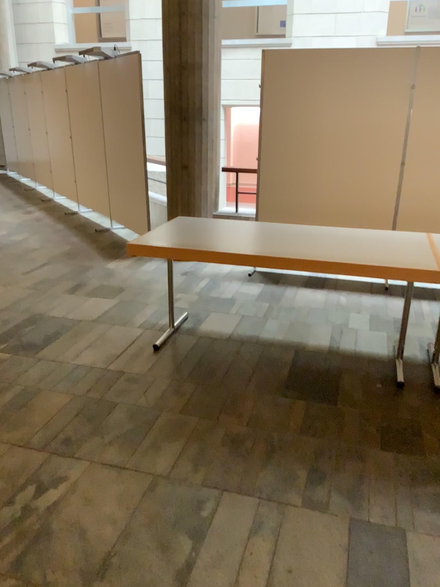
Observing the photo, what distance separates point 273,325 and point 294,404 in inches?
40.3

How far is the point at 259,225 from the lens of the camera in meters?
3.42

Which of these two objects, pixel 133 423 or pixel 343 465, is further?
pixel 133 423

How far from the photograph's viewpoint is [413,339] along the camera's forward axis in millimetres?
3414

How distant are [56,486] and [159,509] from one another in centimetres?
46

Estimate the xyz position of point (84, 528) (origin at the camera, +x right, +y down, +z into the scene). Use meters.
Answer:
(-0.51, 0.88, 1.87)

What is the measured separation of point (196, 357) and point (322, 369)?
784 mm

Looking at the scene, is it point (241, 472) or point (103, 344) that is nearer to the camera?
point (241, 472)

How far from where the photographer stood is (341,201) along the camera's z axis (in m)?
4.39

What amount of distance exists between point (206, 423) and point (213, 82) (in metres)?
3.30

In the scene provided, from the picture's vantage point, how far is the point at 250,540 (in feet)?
5.99

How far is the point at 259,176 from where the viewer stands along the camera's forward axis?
14.9 feet

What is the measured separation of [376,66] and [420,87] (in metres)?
0.39

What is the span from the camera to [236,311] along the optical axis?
3.86 metres

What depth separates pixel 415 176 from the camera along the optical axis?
4.16m

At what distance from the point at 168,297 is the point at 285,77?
218 cm

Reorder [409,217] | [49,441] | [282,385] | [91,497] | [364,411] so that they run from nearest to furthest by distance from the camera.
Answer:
[91,497]
[49,441]
[364,411]
[282,385]
[409,217]

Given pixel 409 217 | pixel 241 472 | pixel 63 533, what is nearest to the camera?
pixel 63 533

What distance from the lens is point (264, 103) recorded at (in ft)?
14.1

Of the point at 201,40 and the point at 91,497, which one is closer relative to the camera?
the point at 91,497

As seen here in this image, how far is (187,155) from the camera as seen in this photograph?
4.75 meters

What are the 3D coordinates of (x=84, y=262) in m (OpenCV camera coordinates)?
(-1.34, -0.31, 4.94)

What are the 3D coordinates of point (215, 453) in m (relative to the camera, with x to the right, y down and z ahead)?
(-0.02, 0.73, 2.28)
